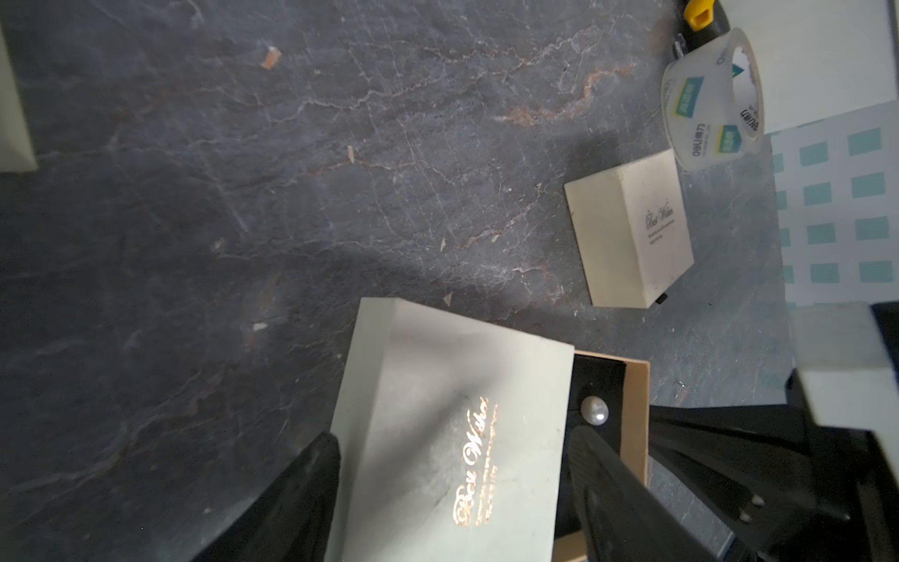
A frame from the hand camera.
tool tip to the earrings @ (x=595, y=410) (cm): 10
the cream sleeve @ (x=438, y=389) depth (from camera) (cm): 10
left-right and up-down from the tool axis to the cream sleeve @ (x=438, y=389) (cm; positive means right and down): (0, -1)
